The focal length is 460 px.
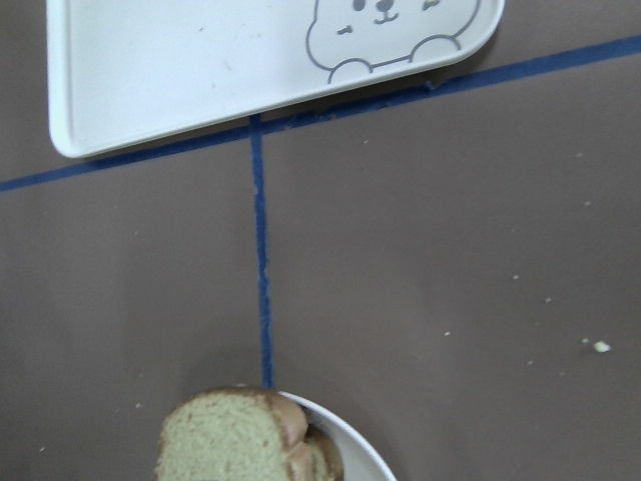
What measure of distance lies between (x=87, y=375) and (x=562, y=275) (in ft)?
1.242

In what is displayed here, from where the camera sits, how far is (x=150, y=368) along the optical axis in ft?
1.224

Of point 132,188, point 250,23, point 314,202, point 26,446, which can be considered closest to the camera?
point 314,202

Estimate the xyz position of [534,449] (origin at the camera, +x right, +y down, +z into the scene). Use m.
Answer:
(0.121, 0.120, 0.263)

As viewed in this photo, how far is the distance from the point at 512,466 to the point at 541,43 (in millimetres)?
247

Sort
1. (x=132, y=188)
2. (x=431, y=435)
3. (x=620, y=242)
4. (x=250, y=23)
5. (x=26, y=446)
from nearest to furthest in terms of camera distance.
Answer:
1. (x=620, y=242)
2. (x=431, y=435)
3. (x=250, y=23)
4. (x=132, y=188)
5. (x=26, y=446)

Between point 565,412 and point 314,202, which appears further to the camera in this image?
point 314,202

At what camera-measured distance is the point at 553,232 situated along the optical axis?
10.43 inches

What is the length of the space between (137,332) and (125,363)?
2.9 centimetres

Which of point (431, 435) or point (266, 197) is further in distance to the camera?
point (266, 197)

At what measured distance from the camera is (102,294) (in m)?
0.397

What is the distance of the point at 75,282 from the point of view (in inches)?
16.13

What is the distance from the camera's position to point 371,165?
0.309 m

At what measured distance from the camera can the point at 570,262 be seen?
0.261 m

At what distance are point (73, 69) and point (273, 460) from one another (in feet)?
1.239

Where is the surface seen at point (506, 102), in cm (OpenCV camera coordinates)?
(11.0, -8.2, 27.7)

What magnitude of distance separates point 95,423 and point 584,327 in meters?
0.381

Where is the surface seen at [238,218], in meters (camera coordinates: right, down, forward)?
(-0.062, -0.015, 0.346)

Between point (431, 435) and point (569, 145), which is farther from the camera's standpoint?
point (431, 435)

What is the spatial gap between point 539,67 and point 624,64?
0.043 m

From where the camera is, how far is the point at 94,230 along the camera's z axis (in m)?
0.403

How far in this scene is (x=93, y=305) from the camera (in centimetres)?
40.1

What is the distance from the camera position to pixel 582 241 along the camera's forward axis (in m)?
0.259
